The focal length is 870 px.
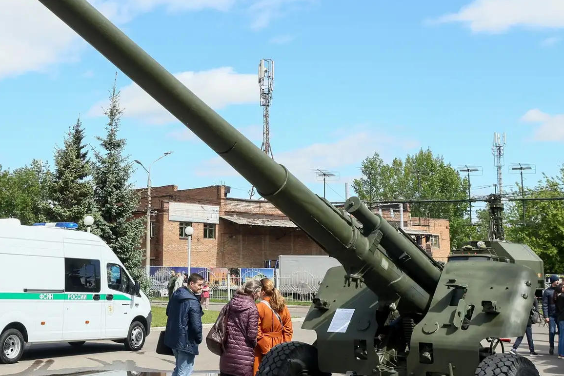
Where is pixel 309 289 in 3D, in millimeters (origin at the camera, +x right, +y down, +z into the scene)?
(1281, 5130, 45606)

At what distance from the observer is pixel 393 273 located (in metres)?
7.67

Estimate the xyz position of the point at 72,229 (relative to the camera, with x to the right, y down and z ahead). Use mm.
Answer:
(-4071, 828, 16751)

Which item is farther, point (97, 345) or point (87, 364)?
point (97, 345)

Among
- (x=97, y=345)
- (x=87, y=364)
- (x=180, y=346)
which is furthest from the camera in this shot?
(x=97, y=345)

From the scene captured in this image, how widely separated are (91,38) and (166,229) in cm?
4646

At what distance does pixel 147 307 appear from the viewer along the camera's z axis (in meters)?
18.6

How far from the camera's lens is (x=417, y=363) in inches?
301

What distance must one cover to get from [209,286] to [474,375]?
129 ft

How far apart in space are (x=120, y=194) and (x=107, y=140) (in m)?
2.24

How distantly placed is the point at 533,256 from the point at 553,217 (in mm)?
47930

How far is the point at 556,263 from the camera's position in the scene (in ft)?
184

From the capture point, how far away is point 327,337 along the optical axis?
8.06 m

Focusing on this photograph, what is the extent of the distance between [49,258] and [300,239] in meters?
44.0

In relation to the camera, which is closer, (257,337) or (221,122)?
(221,122)

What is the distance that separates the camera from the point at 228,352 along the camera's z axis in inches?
348

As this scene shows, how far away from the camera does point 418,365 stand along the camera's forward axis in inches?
301

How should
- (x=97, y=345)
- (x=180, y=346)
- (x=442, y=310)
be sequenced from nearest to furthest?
(x=442, y=310) < (x=180, y=346) < (x=97, y=345)

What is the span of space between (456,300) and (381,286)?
2.46 ft

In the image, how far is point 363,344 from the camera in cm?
798

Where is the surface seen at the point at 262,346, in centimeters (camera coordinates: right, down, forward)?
(-22, 162, 917)

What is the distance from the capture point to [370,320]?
8.13 meters

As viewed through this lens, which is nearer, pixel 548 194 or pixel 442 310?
pixel 442 310
